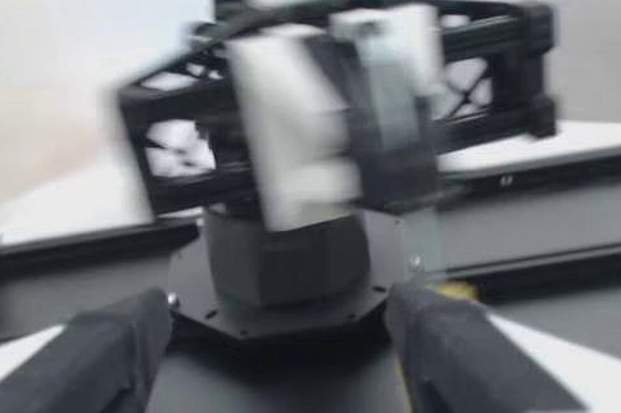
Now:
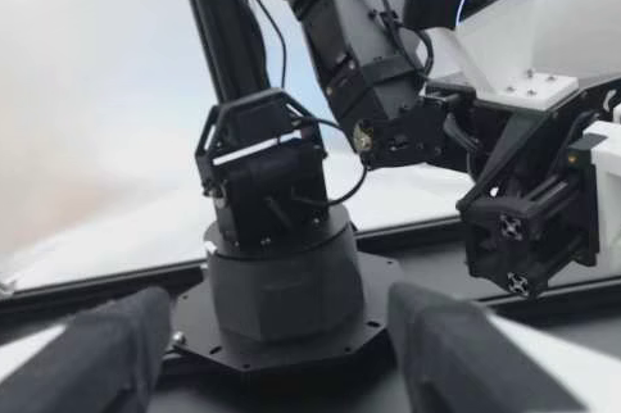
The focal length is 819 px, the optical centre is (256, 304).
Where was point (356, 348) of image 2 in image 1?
[360, 315]
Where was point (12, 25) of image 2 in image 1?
out of view
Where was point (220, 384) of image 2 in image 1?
[215, 350]
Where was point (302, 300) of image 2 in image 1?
[303, 263]
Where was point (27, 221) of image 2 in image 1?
[13, 172]
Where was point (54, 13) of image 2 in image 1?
out of view
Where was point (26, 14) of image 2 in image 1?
out of view
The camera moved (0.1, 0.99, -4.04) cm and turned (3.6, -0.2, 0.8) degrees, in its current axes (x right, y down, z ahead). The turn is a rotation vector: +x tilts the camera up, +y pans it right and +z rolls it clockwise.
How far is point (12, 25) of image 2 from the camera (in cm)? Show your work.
In image 1: out of view, so can't triangulate
Depth by eye ≈ 76.3 cm
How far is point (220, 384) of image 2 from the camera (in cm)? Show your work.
In image 1: (215, 350)
Lens distortion: small
With the camera's turn undone = (215, 350) rotated by (-3.6, 0.2, -0.8) degrees = (219, 402)
Disparity in y = 402 - 384 = 18 px
Pixels from centre = 402 - 304 = 98 px
Depth = (focal length · move down - pixels from centre · move ahead) / disparity = (819 · 0.99 - 98 · (-4.04)) / 18 = (810.81 - (-395.92)) / 18 = 1206.73 / 18 = 67.0 cm
